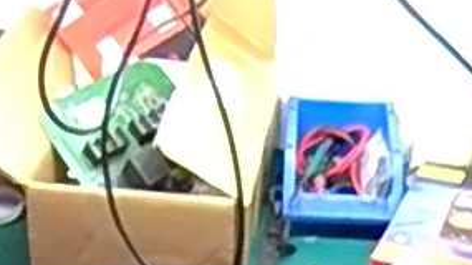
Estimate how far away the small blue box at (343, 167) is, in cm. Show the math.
Edge pixels: (343, 99), (343, 235)
Physical span ~ 14.8 cm
Apparent span = 235 - 99 = 136 px
Focal length ~ 1100 px
Depth = focal length * physical span / apparent span = 1100 * 14.8 / 136 = 119.7 cm
